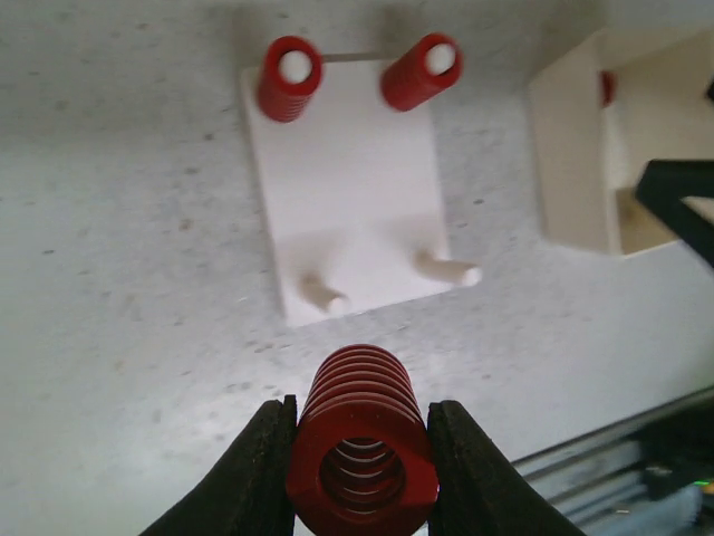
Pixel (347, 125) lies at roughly 0.277 m from the camera.
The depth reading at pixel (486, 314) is 0.341 m.
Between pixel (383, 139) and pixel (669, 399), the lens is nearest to pixel (383, 139).
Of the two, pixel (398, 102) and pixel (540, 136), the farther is pixel (540, 136).
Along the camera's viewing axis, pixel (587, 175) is 0.295 m out.
